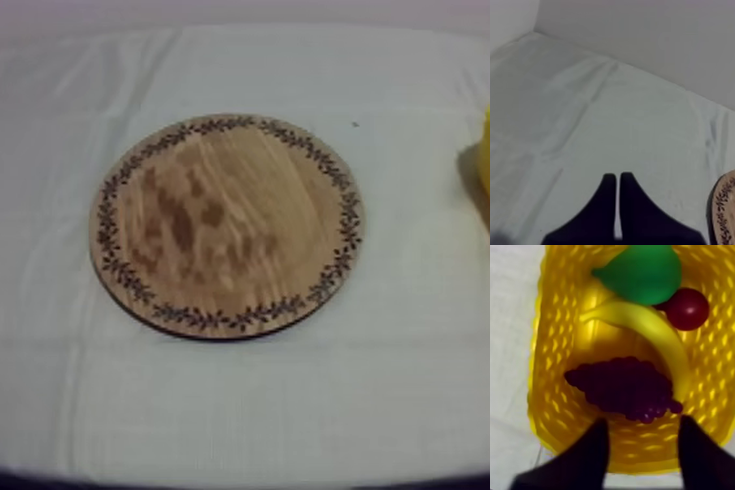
- depth at the pear at <642, 271>: 213 mm
- the grapes at <622, 385> camera distance: 243 mm
- the surface at <616, 390> depth estimate: 245 mm
- distance from camera to the banana at <649, 326>: 244 mm
- estimated 3D distance, the banana at <649, 326> to the grapes at <622, 385>: 63 mm
